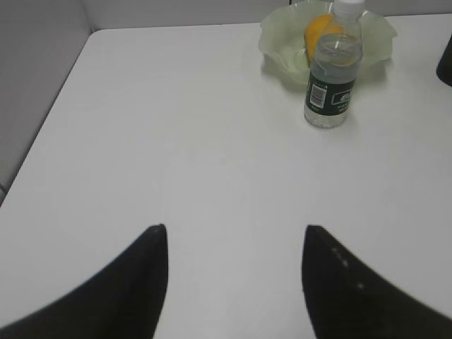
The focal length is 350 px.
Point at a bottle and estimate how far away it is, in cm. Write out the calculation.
Location: (337, 54)
Edges: (314, 56), (358, 68)
Size in the image = sqrt((358 - 314)**2 + (68 - 56)**2) = 46 px
Physical size ~ 5.4 cm
Depth = focal length * physical size / size in the image = 350 * 5.4 / 46 = 41.1 cm
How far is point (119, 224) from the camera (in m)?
0.395
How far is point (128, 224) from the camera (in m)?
0.394
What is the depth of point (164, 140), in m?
0.481
